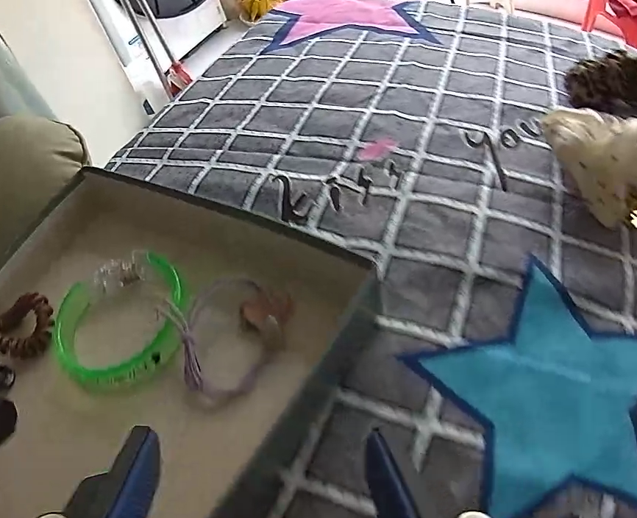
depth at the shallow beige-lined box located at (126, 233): 25.6 cm.
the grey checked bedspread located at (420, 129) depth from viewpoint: 28.5 cm.
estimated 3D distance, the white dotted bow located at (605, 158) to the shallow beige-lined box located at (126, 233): 27.3 cm.
